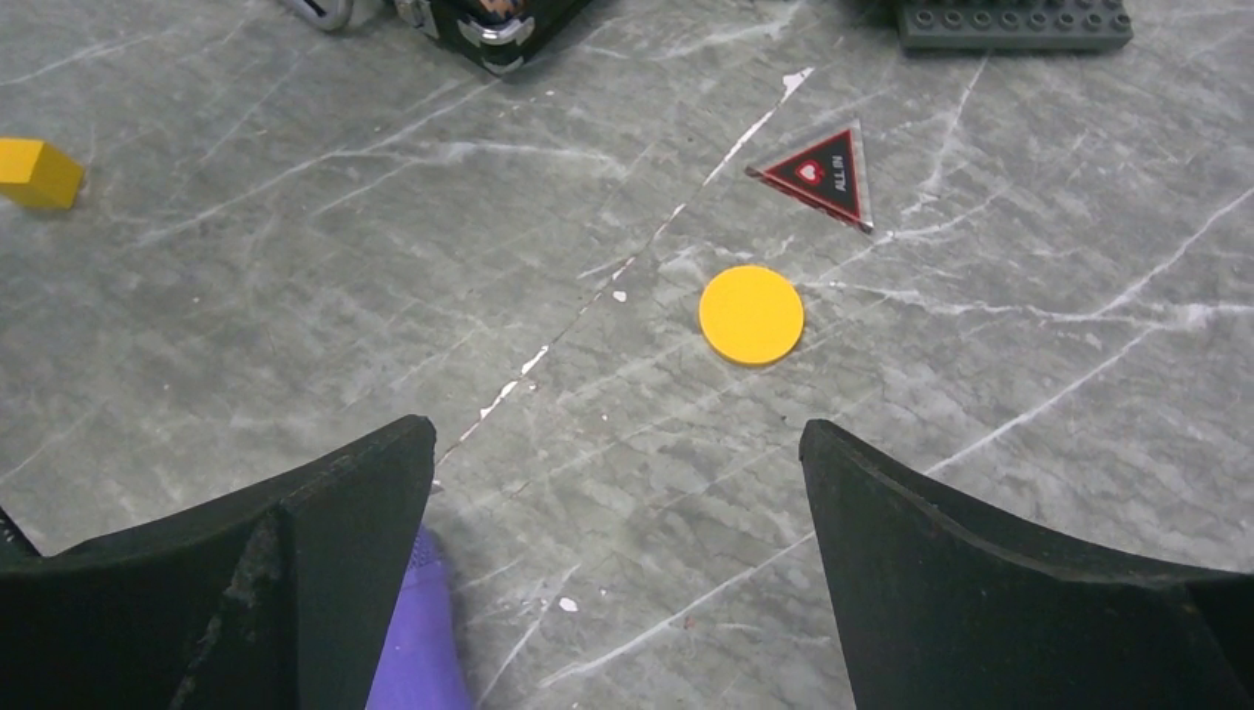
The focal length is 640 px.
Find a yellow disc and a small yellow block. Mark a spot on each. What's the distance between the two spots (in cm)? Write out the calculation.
Yellow disc: at (750, 311), depth ~ 30.8 cm
Small yellow block: at (40, 176), depth ~ 31.3 cm
Gap across the image ~ 35.4 cm
Depth gap = 31.3 - 30.8 = 0.5 cm
Distance = sqrt(gap across the image**2 + depth gap**2) = sqrt(35.4**2 + 0.5**2) = 35.4 cm
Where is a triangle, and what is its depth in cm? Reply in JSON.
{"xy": [817, 176], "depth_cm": 33.4}
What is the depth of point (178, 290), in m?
0.315
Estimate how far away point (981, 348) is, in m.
0.308
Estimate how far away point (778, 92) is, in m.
0.355
